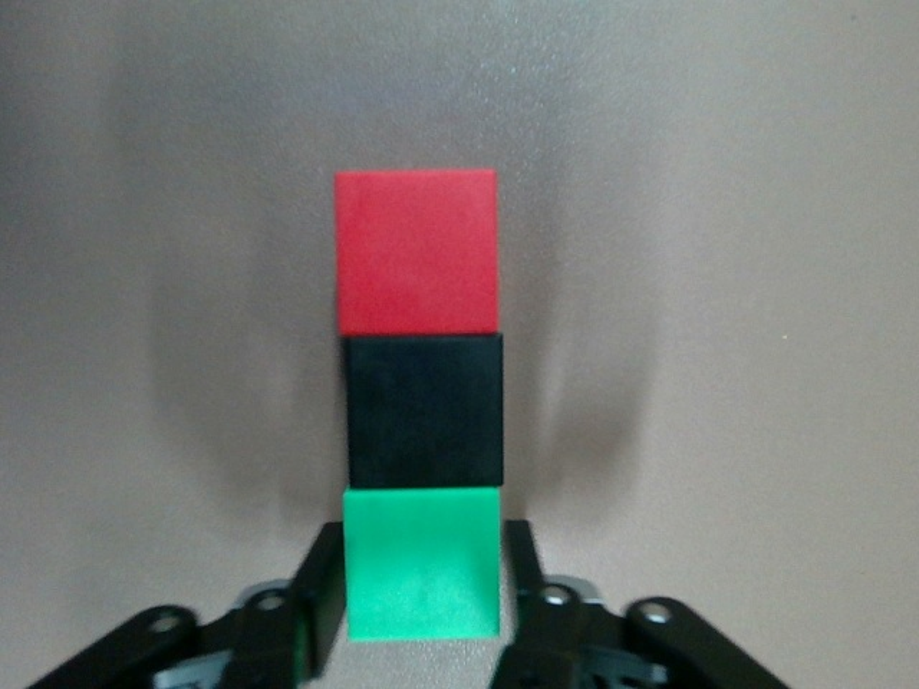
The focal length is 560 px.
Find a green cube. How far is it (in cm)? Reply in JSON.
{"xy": [422, 546], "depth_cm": 12.2}
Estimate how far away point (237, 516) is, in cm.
15.8
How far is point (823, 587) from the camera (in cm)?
16.7
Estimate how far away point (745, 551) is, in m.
0.165
